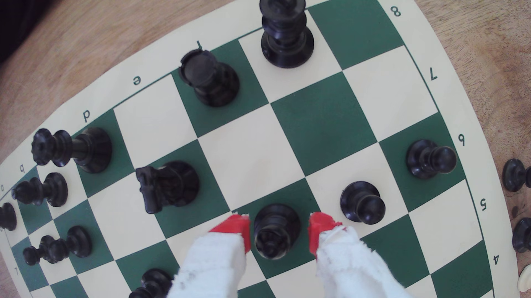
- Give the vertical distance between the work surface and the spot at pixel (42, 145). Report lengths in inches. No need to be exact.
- Around 2 inches.
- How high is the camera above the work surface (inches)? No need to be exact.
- Around 6 inches.
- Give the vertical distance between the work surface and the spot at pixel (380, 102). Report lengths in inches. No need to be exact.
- Around 0 inches.
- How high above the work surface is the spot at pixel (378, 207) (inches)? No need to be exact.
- Around 1 inch.
